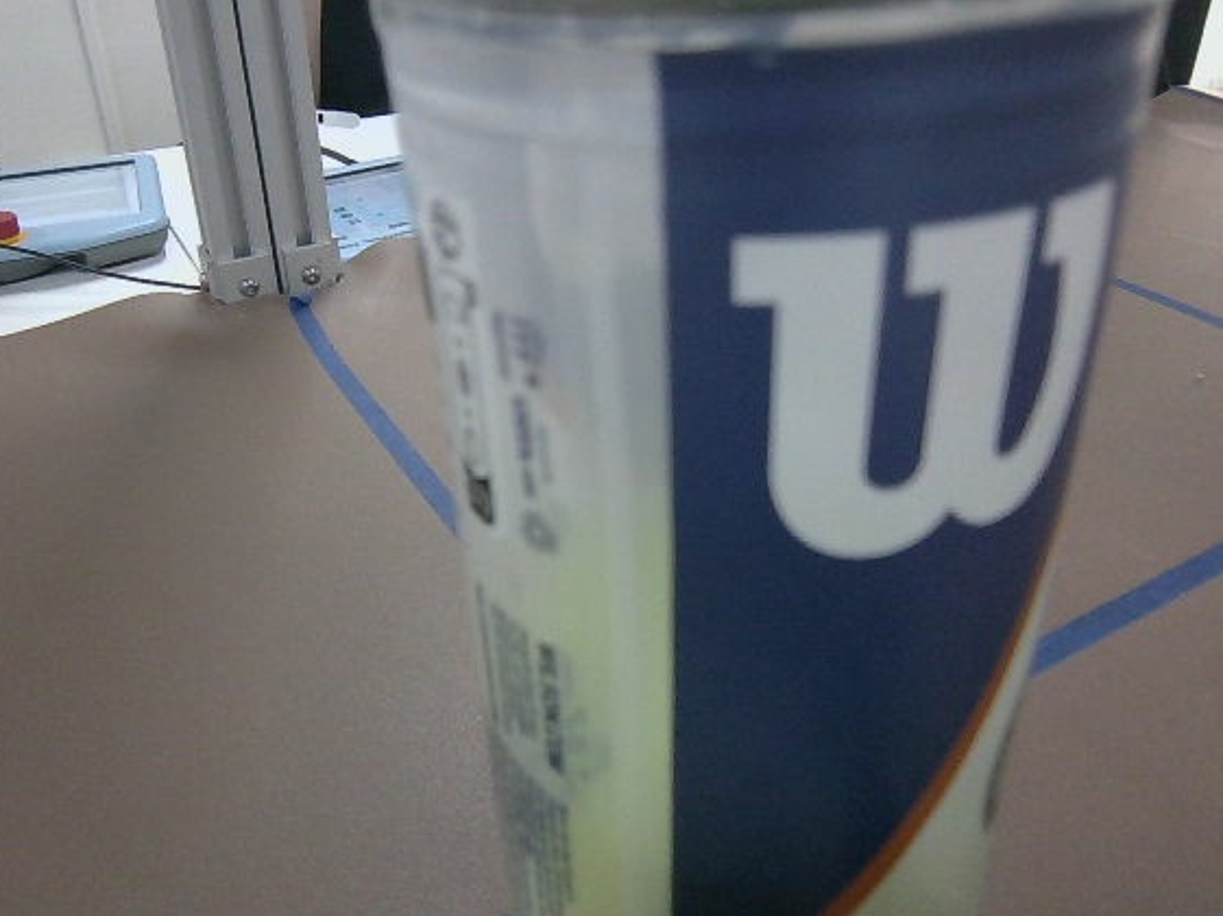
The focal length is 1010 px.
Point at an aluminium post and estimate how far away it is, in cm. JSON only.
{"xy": [256, 114], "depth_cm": 48.5}
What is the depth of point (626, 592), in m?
0.10
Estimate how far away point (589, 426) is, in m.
0.10
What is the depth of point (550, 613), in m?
0.11
